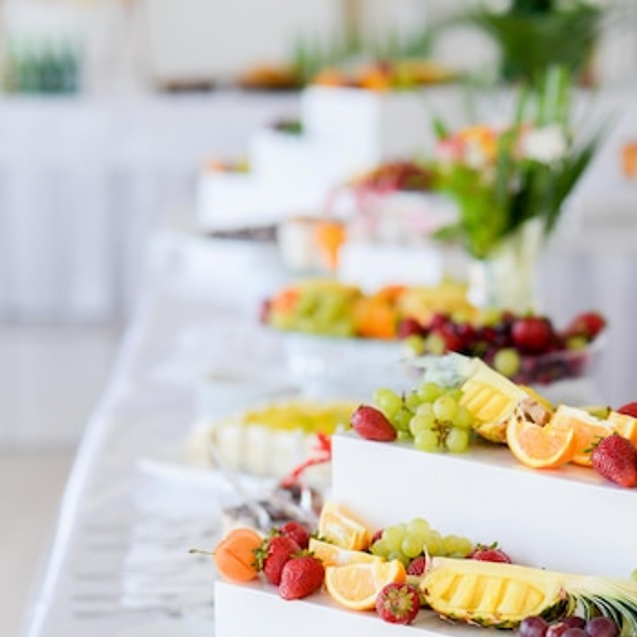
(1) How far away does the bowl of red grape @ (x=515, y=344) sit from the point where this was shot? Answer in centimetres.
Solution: 411cm
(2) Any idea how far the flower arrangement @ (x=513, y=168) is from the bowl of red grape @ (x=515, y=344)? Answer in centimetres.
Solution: 93cm
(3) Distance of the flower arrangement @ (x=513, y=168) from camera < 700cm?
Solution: yep
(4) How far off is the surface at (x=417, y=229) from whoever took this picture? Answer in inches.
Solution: 216in
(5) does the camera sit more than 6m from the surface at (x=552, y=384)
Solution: nope
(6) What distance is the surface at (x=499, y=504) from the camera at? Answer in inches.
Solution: 117in
